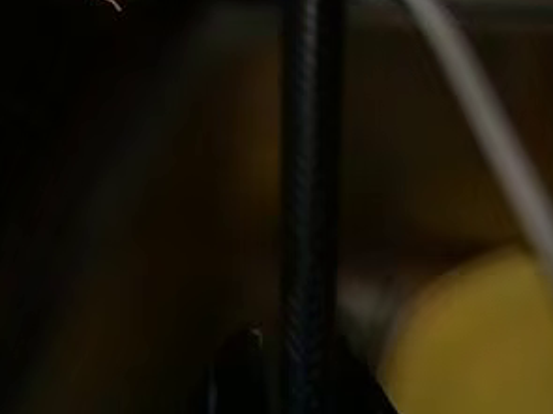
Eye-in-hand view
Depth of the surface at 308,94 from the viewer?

2.9 inches

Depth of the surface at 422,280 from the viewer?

17.5 inches

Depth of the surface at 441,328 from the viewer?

16.3 inches

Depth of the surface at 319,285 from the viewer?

3.0 inches

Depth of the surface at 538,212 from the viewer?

13.9 inches

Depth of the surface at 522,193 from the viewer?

13.9 inches

